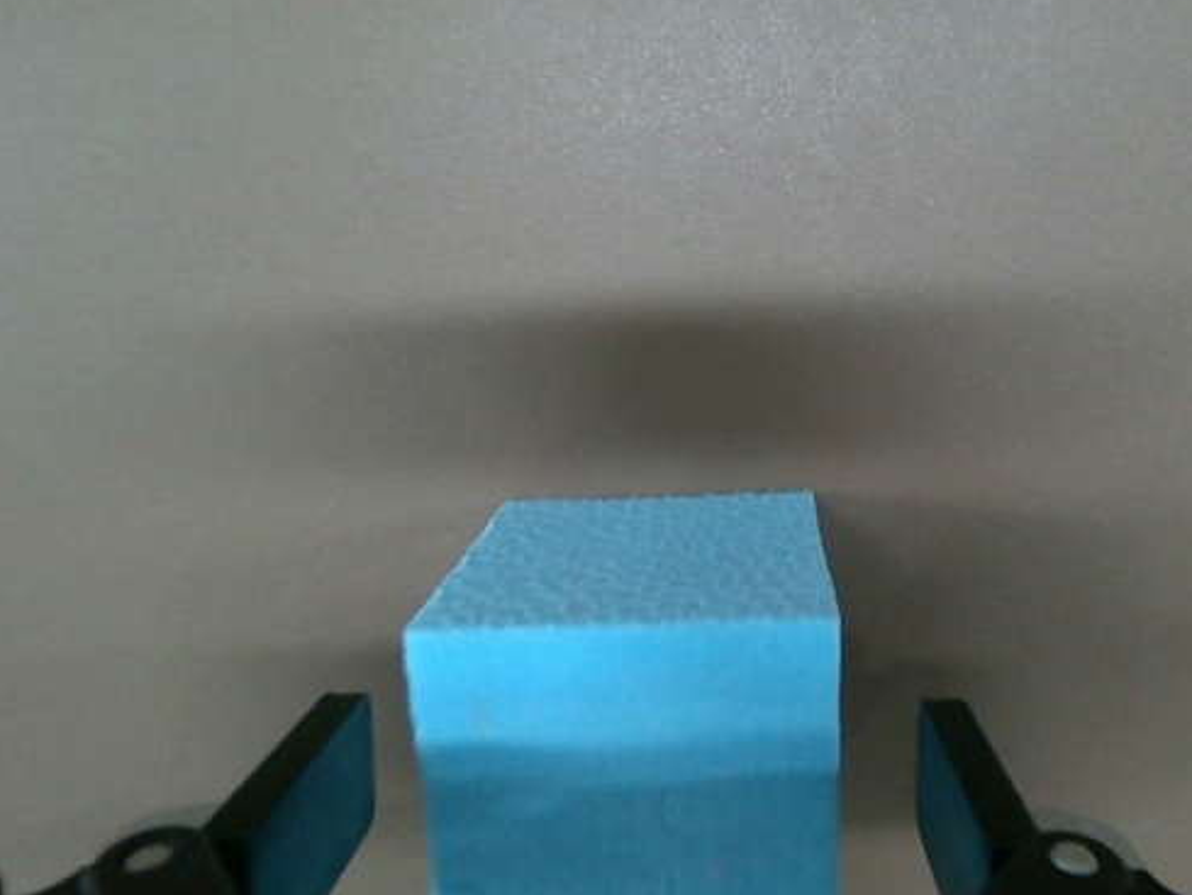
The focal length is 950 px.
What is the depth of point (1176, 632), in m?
0.174
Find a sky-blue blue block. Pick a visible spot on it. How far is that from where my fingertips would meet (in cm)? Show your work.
Where the fingertips would meet: at (647, 719), depth ≈ 16.4 cm
Sky-blue blue block: at (627, 662), depth ≈ 12.0 cm
Forward = object depth - fingertip depth = 12.0 - 16.4 = -4.4 cm
Right of the fingertips ≈ 0.0 cm
Down from the fingertips ≈ -2.4 cm
Distance = sqrt(forward^2 + right^2 + down^2) = sqrt((-4.4)^2 + 0.0^2 + (-2.4)^2) = 5.0 cm
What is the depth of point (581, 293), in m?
0.166
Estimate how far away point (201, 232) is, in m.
0.166
